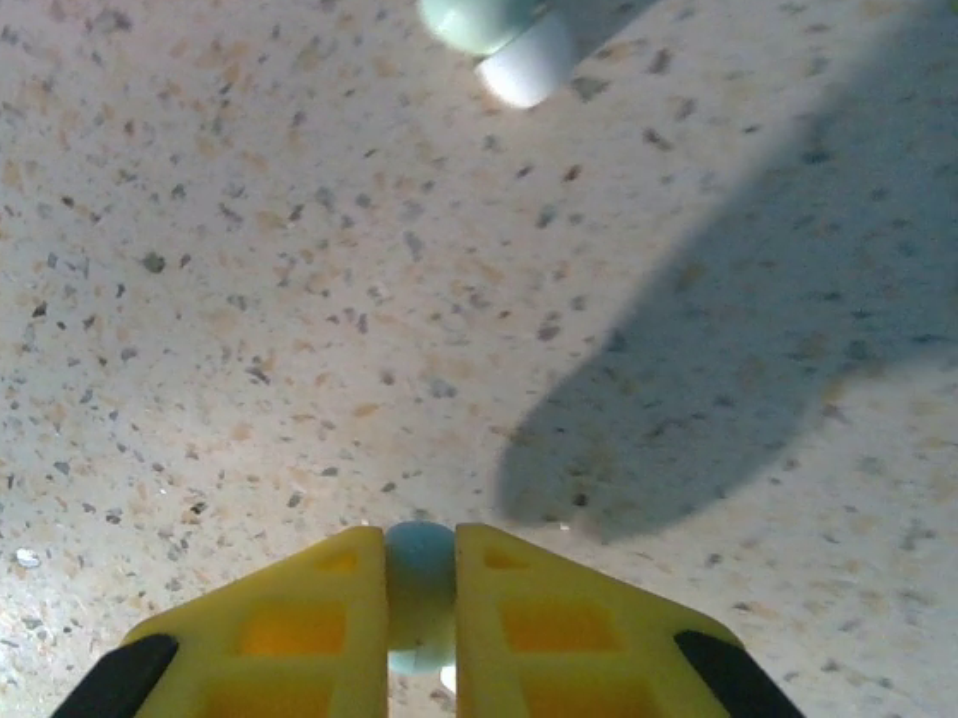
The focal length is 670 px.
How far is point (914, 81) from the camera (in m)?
0.09
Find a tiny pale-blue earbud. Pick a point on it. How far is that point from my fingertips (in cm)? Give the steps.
Where the fingertips would meet: at (422, 562), depth ≈ 9.3 cm
Tiny pale-blue earbud: at (420, 571), depth ≈ 8.9 cm
Ahead = object depth - fingertip depth = 8.9 - 9.3 = -0.4 cm
Right of the fingertips ≈ 0.0 cm
Down from the fingertips ≈ 0.0 cm
Total distance = √(ahead² + right² + down²) = √((-0.4)² + 0.0² + 0.0²) = 0.4 cm
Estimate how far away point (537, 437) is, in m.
0.10
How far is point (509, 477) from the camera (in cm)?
10.4
